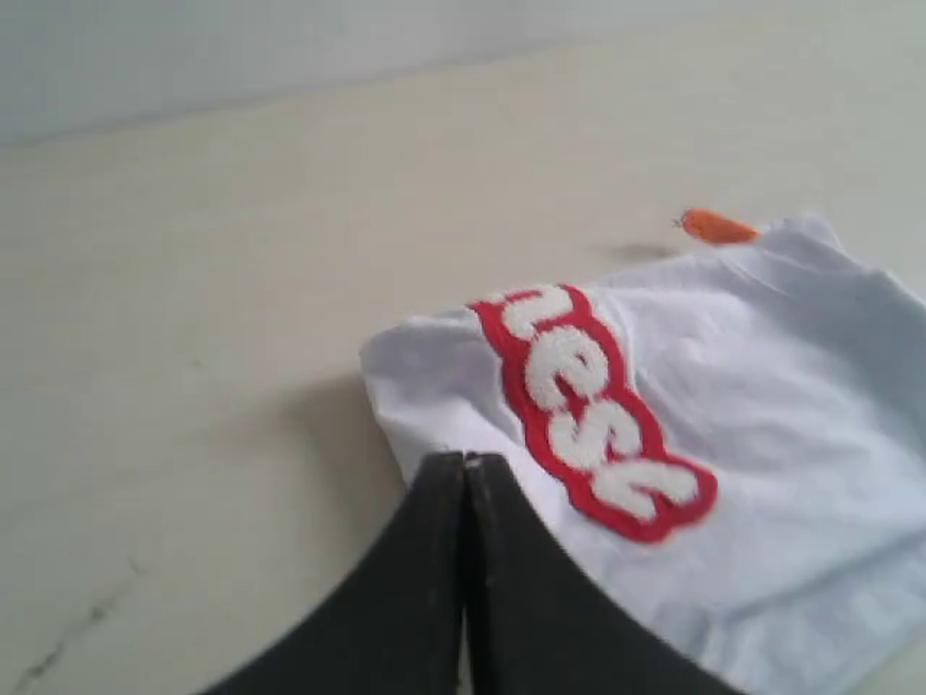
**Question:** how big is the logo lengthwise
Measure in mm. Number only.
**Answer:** 135

